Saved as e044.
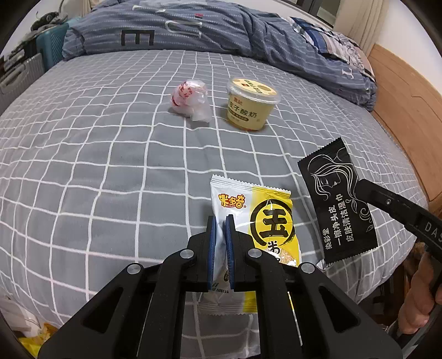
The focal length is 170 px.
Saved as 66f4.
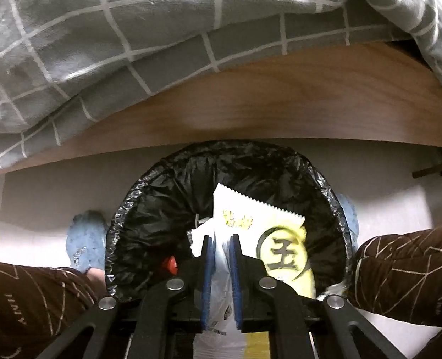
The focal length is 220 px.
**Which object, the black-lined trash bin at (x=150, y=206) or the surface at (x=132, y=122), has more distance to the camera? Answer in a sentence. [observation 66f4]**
Depth comparison of the black-lined trash bin at (x=150, y=206) and the surface at (x=132, y=122): the farther is the black-lined trash bin at (x=150, y=206).

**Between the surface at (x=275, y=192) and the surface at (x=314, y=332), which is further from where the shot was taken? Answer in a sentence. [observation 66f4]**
Out of the surface at (x=314, y=332) and the surface at (x=275, y=192), the one further from the camera is the surface at (x=275, y=192).

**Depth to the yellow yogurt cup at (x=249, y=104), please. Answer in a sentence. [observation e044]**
The yellow yogurt cup at (x=249, y=104) appears at a camera distance of 220 mm.

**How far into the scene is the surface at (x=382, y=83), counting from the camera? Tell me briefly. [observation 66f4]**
The surface at (x=382, y=83) sits 156 mm from the camera.

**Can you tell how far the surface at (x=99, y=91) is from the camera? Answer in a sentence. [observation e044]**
The surface at (x=99, y=91) has a depth from the camera of 255 mm.

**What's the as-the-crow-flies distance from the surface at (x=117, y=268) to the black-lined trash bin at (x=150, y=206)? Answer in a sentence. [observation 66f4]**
Measured in 3D, the distance from the surface at (x=117, y=268) to the black-lined trash bin at (x=150, y=206) is 81 mm.

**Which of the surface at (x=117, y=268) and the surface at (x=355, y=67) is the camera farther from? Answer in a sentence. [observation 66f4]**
Of the pair the surface at (x=117, y=268) and the surface at (x=355, y=67), the one farther out is the surface at (x=117, y=268).

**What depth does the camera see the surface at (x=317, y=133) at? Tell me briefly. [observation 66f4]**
The scene depth at the surface at (x=317, y=133) is 252 mm.

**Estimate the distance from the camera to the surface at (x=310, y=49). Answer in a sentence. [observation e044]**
Relative to the camera, the surface at (x=310, y=49) sits at a depth of 560 mm.

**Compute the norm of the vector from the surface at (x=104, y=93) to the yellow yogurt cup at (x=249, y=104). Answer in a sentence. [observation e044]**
distance from the surface at (x=104, y=93) to the yellow yogurt cup at (x=249, y=104) is roughly 288 mm

